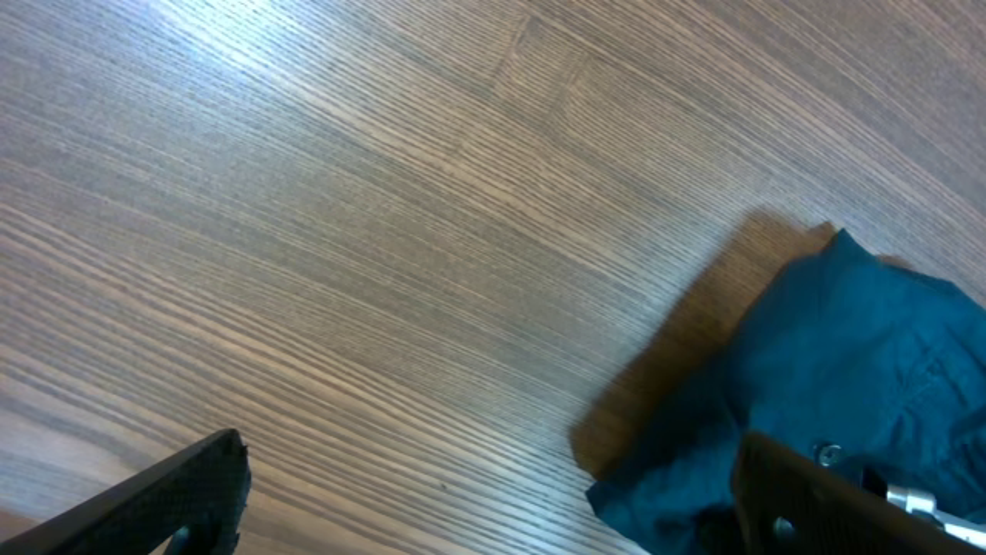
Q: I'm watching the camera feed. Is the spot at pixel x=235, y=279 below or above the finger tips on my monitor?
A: above
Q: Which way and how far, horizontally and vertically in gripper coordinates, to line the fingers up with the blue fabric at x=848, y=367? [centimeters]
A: 20.6 centimeters right / 10.1 centimeters down
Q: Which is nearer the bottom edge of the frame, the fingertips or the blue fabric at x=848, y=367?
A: the fingertips
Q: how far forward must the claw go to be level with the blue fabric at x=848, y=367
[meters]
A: 0.166 meters
